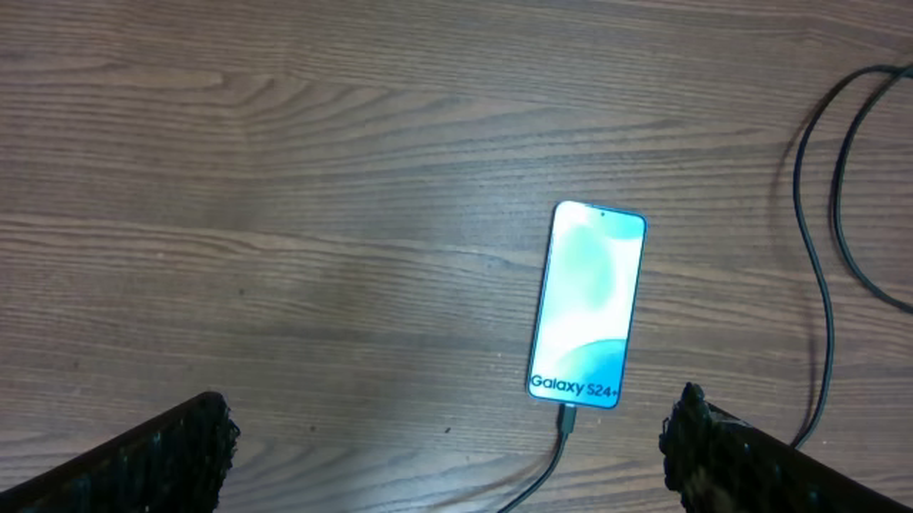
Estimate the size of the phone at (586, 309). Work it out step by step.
Physical size ≈ 15.7 cm
Endpoints: (571, 402), (603, 207)
Size in the image = √((603 - 571)² + (402 - 207)²) = 198 px
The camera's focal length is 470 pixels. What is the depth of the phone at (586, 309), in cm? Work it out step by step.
Depth = focal length · physical size / size in the image = 470 · 15.7 / 198 = 37.3 cm
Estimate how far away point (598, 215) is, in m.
0.370
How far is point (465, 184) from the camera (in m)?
0.371
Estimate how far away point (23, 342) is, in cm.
34.5
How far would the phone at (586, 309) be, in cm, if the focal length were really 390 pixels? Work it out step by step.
Depth = focal length · physical size / size in the image = 390 · 15.7 / 198 = 30.9 cm
